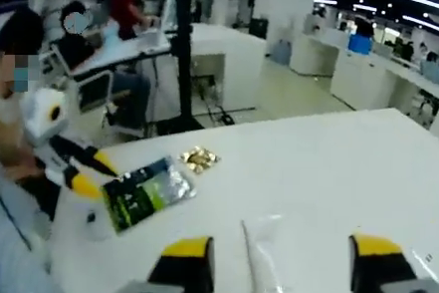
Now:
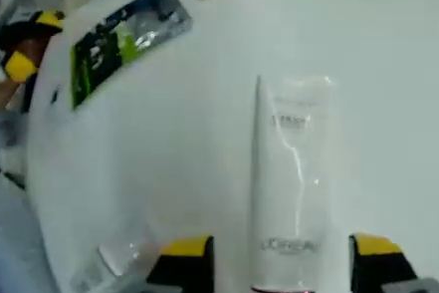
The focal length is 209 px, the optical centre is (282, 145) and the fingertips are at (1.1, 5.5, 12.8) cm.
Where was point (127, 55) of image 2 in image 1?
[157, 205]
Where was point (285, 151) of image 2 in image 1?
[262, 255]
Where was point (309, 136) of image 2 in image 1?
[275, 244]
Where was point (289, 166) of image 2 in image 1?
[267, 260]
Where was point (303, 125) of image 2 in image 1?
[271, 238]
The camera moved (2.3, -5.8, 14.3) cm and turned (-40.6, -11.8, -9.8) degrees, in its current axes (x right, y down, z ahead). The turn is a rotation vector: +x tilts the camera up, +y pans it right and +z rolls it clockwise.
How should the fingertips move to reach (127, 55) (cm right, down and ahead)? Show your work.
Match in image 1: (157, 205)
Lens distortion: too large to triangulate
Depth ≈ 15.0 cm
Right of the camera ≈ -15.3 cm
Down from the camera ≈ -9.0 cm
Offset = (right, down, depth) - fingertips = (-15.3, -9.0, 15.0) - (1.1, 5.5, 12.8) = (-16.4, -14.5, 2.2) cm
Between the fingers? no
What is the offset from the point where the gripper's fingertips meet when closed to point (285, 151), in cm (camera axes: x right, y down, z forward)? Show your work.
Match in image 1: (262, 255)
Lens distortion: too large to triangulate
Depth ≈ 15.0 cm
Right of the camera = (x - centre x) × depth / focal length = (285 - 282) × 15.0 / 209 = 0.2 cm
Down from the camera = (y - centre y) × depth / focal length = (151 - 145) × 15.0 / 209 = 0.4 cm
Offset = (right, down, depth) - fingertips = (0.2, 0.4, 15.0) - (1.1, 5.5, 12.8) = (-0.9, -5.1, 2.2) cm
Between the fingers? no
